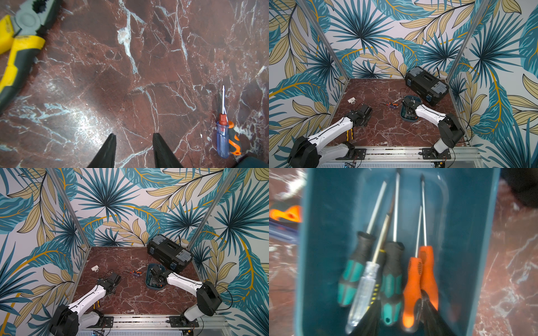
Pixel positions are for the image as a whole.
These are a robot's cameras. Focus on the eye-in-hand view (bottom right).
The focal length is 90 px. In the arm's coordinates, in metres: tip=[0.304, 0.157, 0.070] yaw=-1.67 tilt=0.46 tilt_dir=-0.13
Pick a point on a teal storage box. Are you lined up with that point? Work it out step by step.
Teal storage box: at (484, 255)
Going straight down, the gripper lands at: (401, 292)
Gap right in the image ≈ 0.075 m
Gap up in the image ≈ 0.048 m
Image right, in the arm's axes = (cos(yaw), sin(yaw)) = (cos(-1.67), sin(-1.67)) = (-0.099, -0.995)
Image up, in the arm's axes = (-sin(yaw), cos(yaw)) = (0.995, -0.099)
Move = gap right * image right + gap up * image up = 0.075 * (-0.099, -0.995) + 0.048 * (0.995, -0.099) = (0.040, -0.079) m
New position = tip + move = (0.304, 0.157) + (0.040, -0.079) = (0.344, 0.078) m
Length of the move = sqrt(0.040^2 + (-0.079)^2) = 0.089 m
Lined up (within 0.02 m)? 0.089 >= 0.02, so no
